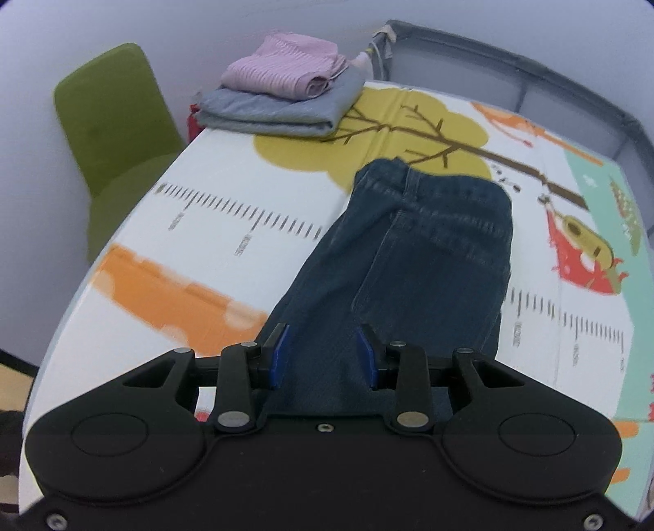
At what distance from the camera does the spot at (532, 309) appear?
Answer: 0.297 m
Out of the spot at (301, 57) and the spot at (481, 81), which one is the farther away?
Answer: The spot at (481, 81)
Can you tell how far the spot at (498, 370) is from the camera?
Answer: 0.072 m
